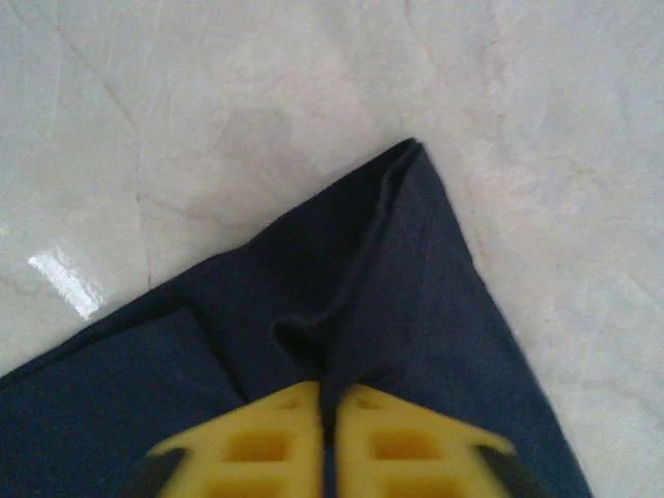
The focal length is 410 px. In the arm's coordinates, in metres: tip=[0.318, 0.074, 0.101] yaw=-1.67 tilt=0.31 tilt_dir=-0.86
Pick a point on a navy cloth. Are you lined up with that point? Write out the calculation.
Navy cloth: at (360, 287)
Going straight down, the gripper lands at: (287, 297)
Offset right in the picture ~ 0.029 m
Offset up in the picture ~ 0.003 m
Picture right, in the arm's axes = (cos(yaw), sin(yaw)) = (cos(-1.67), sin(-1.67)) = (-0.099, -0.995)
Picture up, in the arm's axes = (-sin(yaw), cos(yaw)) = (0.995, -0.099)
Move = offset right * picture right + offset up * picture up = 0.029 * (-0.099, -0.995) + 0.003 * (0.995, -0.099) = (0.000, -0.029) m
New position = tip + move = (0.318, 0.074) + (0.000, -0.029) = (0.318, 0.045) m
Length of the move = sqrt(0.000**2 + (-0.029)**2) = 0.029 m
Lined up (within 0.02 m)? 0.029 >= 0.02, so no
